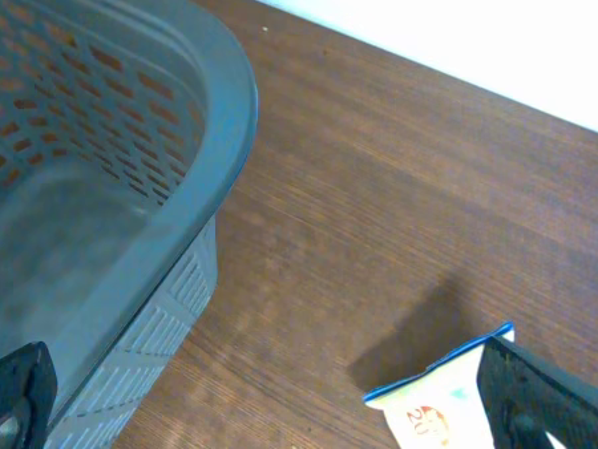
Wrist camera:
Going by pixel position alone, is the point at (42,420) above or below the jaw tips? In the picture, the point at (42,420) is below the jaw tips.
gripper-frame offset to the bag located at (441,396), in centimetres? Shift 14.2 cm right, 22.3 cm down and 18.2 cm forward.
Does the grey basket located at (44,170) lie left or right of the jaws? Easy: left.
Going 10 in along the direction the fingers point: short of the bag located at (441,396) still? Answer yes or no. no
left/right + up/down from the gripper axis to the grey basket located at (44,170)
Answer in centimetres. Go 23.6 cm left and 8.7 cm down.
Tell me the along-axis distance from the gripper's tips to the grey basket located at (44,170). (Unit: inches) Close to 13.7 in.
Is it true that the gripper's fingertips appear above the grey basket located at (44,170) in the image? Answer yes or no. No.
